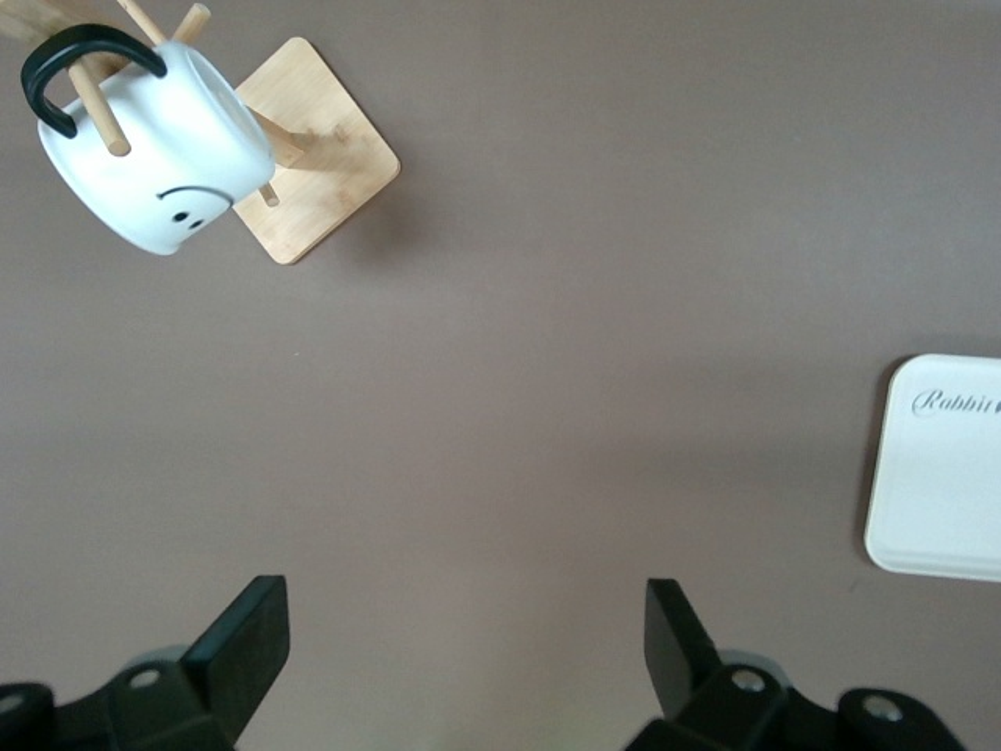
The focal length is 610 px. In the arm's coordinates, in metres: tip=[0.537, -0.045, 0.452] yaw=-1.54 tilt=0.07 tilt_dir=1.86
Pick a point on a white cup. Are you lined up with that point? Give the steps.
White cup: pixel (199, 157)
Spot straight below the gripper: (528, 395)
Gap right in the image: about -0.167 m
Gap up in the image: about 0.169 m
Image right, in the arm's axes = (cos(yaw), sin(yaw)) = (cos(-1.54), sin(-1.54)) = (0.031, -1.000)
Image up, in the arm's axes = (-sin(yaw), cos(yaw)) = (1.000, 0.031)
Move = gap right * image right + gap up * image up = -0.167 * (0.031, -1.000) + 0.169 * (1.000, 0.031) = (0.164, 0.172) m
Goal = tip + move = (0.537, -0.045) + (0.164, 0.172) = (0.701, 0.127) m
Length of the move = sqrt(0.164^2 + 0.172^2) = 0.238 m
Lined up (within 0.02 m)? 0.238 >= 0.02, so no
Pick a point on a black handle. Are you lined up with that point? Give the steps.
Black handle: pixel (60, 50)
Spot straight below the gripper: (528, 395)
Gap right in the image: about -0.207 m
Gap up in the image: about 0.208 m
Image right, in the arm's axes = (cos(yaw), sin(yaw)) = (cos(-1.54), sin(-1.54)) = (0.031, -1.000)
Image up, in the arm's axes = (-sin(yaw), cos(yaw)) = (1.000, 0.031)
Move = gap right * image right + gap up * image up = -0.207 * (0.031, -1.000) + 0.208 * (1.000, 0.031) = (0.202, 0.213) m
Goal = tip + move = (0.537, -0.045) + (0.202, 0.213) = (0.739, 0.168) m
Length of the move = sqrt(0.202^2 + 0.213^2) = 0.294 m
Lined up (within 0.02 m)? 0.294 >= 0.02, so no
